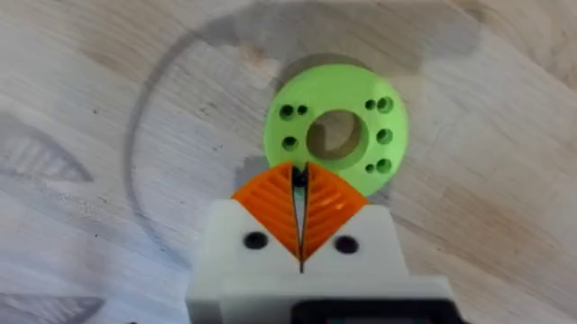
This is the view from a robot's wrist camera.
Which one is more distant from the lens: the spot at pixel 15,255 or the spot at pixel 395,17? The spot at pixel 15,255
Distance of the green disc located at 335,126 from the lens in mm? 212mm
Checking: how far is the spot at pixel 494,171 from my camera right now in mm? 233mm
Which one is deeper in the image, the spot at pixel 120,50 or the spot at pixel 107,266? The spot at pixel 107,266
How far into the scene is the spot at pixel 93,247, counting from the camera in mm? 233mm
What is the direct line distance between the spot at pixel 120,50 and the green disc located at 335,126 in mm? 137mm
